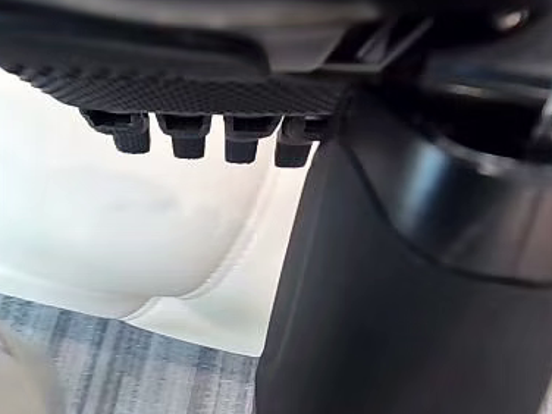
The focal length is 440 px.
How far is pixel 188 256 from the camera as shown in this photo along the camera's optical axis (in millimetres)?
264

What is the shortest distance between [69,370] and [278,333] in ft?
1.77

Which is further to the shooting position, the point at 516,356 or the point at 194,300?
the point at 194,300

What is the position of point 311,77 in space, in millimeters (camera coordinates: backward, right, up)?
(-56, 4, 16)

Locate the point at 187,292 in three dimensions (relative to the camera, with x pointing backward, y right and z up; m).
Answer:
(-0.289, -0.060, -0.058)

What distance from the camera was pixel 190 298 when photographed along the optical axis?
0.982 feet

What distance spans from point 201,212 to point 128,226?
0.141 ft

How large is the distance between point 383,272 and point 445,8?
2.9 cm

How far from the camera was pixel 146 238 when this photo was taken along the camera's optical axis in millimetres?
249

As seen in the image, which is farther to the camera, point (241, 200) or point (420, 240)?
point (241, 200)

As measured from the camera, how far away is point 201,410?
58.2 centimetres

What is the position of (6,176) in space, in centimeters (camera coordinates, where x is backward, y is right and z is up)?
(-21.0, -13.7, 1.5)

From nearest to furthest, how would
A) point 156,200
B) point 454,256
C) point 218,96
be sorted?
point 454,256
point 218,96
point 156,200

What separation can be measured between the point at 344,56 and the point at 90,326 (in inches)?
22.29

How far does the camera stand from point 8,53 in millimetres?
51

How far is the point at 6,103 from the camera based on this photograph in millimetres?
201

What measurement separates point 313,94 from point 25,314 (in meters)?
0.55

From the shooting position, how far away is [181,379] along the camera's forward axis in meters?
0.58

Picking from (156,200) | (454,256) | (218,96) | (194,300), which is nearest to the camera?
(454,256)

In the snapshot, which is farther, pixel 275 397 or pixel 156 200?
pixel 156 200

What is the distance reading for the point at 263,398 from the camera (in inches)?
2.88

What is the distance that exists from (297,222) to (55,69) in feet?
0.14

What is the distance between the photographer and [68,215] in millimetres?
229
